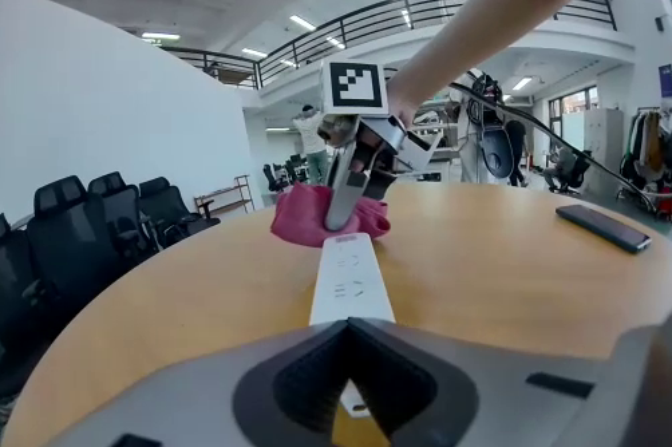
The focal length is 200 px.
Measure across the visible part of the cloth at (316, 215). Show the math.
True span: about 14.7 cm
Edge pixels: (276, 208), (389, 230)
Apparent span = sqrt((389 - 276)^2 + (230 - 208)^2) = 115 px
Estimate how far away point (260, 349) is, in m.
0.073
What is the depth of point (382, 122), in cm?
18.5
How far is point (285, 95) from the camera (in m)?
4.009
